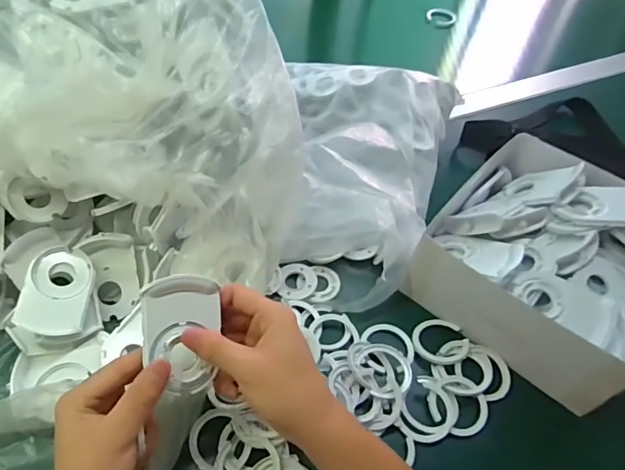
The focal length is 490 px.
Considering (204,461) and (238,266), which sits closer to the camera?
(204,461)

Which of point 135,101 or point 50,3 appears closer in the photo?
point 135,101

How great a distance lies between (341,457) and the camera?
32.4 cm

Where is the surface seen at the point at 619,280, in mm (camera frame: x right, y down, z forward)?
(290, 45, 497)

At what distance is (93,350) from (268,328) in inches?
7.28

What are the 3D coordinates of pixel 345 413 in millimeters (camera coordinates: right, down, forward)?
(22, 124, 339)

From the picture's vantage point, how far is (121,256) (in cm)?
46.6

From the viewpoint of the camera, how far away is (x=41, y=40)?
45.0cm

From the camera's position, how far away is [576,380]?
44.2 cm

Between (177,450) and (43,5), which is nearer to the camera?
(177,450)

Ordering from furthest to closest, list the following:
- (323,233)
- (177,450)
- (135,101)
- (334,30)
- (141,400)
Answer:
(334,30) > (323,233) > (135,101) > (177,450) > (141,400)

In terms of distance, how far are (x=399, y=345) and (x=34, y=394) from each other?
1.091 feet

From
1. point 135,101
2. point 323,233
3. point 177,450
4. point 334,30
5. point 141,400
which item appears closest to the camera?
point 141,400

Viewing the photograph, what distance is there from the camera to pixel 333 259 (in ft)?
1.74

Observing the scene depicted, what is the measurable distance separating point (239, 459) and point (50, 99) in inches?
12.84

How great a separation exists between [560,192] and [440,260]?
0.15 meters

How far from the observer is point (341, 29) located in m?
2.65

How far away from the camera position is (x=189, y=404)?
399 mm

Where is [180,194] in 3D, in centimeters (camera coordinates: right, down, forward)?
(-12.0, -3.6, 43.7)

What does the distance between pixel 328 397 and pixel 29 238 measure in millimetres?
314

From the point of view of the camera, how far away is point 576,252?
0.48 m

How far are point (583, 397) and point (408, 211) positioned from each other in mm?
224

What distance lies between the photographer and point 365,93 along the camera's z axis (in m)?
0.60
